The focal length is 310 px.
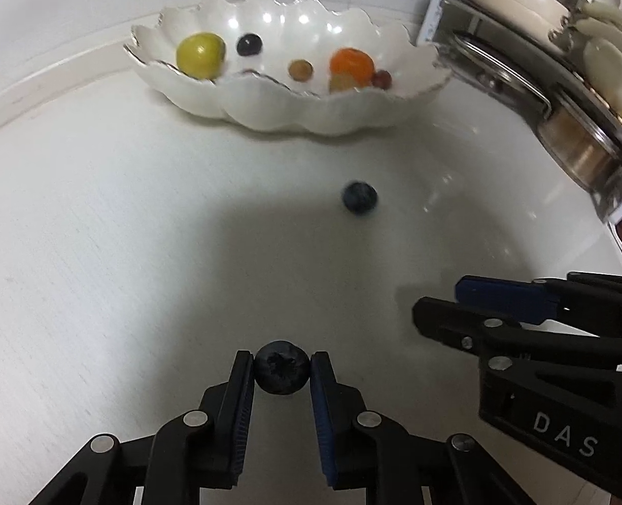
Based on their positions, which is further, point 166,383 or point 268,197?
point 268,197

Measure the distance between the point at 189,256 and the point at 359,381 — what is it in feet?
0.362

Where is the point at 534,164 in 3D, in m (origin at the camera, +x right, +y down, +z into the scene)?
(0.283, -0.117, 0.308)

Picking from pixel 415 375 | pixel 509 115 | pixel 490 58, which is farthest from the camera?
pixel 509 115

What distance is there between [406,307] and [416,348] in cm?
2.4

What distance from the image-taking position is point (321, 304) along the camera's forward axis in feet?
0.523

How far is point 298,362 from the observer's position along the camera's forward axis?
113 millimetres

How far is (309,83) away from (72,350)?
29.0cm

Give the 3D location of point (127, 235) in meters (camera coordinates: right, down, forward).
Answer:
(-0.108, -0.012, 0.162)

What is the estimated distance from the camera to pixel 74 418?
0.102 metres

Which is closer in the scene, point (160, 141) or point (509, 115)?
point (160, 141)

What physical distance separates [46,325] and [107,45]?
0.317 meters

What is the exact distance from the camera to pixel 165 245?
163 mm

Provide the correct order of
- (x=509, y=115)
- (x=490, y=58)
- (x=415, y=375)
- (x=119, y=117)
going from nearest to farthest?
(x=415, y=375), (x=119, y=117), (x=490, y=58), (x=509, y=115)

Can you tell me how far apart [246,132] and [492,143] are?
0.271 meters

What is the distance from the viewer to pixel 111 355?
0.124 m

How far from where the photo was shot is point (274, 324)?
0.149 meters

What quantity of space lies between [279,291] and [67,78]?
35.6 cm

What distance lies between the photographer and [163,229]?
0.168 m

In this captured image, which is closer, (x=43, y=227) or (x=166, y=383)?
(x=166, y=383)

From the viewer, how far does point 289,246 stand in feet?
0.576

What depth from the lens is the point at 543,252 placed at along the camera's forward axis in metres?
0.220

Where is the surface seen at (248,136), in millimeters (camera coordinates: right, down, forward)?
(-46, -90, 225)
